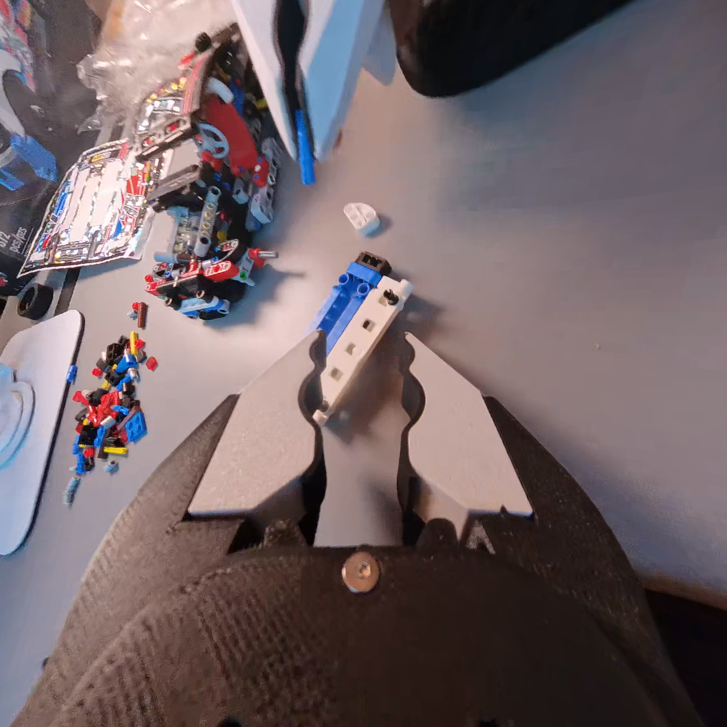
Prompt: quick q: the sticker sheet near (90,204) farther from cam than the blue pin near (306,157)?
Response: Yep

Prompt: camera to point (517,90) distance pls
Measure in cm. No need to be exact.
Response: That's 18 centimeters.

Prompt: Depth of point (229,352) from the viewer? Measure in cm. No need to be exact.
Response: The depth is 22 centimeters.

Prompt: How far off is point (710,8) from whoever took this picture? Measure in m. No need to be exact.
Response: Looks like 0.15 meters.

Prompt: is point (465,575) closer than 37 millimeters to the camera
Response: Nope

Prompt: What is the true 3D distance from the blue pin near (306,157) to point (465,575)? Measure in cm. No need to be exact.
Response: roughly 14 centimeters

